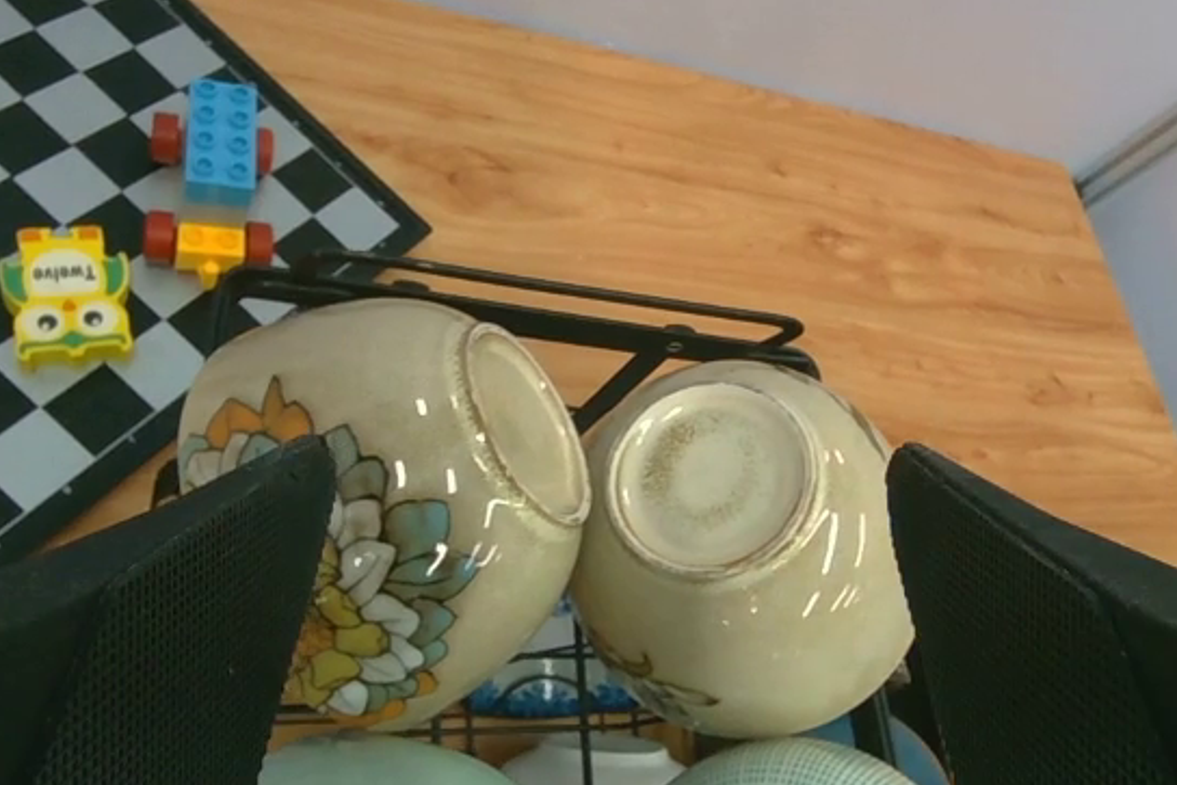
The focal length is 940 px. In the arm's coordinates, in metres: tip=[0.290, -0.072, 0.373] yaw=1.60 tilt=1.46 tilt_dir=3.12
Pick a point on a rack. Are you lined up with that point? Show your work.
Rack: at (252, 284)
Going straight down, the gripper lands at: (465, 584)
Offset right in the picture ≈ -0.060 m
Offset up in the picture ≈ 0.087 m
Picture right, in the arm's axes = (cos(yaw), sin(yaw)) = (cos(1.60), sin(1.60)) = (-0.029, 1.000)
Picture up, in the arm's axes = (-sin(yaw), cos(yaw)) = (-1.000, -0.029)
Move = offset right × picture right + offset up × picture up = -0.060 × (-0.029, 1.000) + 0.087 × (-1.000, -0.029) = (-0.085, -0.063) m
New position = tip + move = (0.290, -0.072) + (-0.085, -0.063) = (0.205, -0.135) m
Length of the move = √((-0.085)² + (-0.063)²) = 0.106 m
Lined up (within 0.02 m)? 0.106 ≥ 0.02, so no
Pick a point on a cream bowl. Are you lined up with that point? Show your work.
Cream bowl: at (386, 375)
Going straight down, the gripper lands at: (465, 584)
Offset right in the picture ≈ -0.027 m
Offset up in the picture ≈ 0.040 m
Picture right, in the arm's axes = (cos(yaw), sin(yaw)) = (cos(1.60), sin(1.60)) = (-0.029, 1.000)
Picture up, in the arm's axes = (-sin(yaw), cos(yaw)) = (-1.000, -0.029)
Move = offset right × picture right + offset up × picture up = -0.027 × (-0.029, 1.000) + 0.040 × (-1.000, -0.029) = (-0.039, -0.028) m
New position = tip + move = (0.290, -0.072) + (-0.039, -0.028) = (0.251, -0.100) m
Length of the move = √((-0.039)² + (-0.028)²) = 0.048 m
Lined up (within 0.02 m)? 0.048 ≥ 0.02, so no
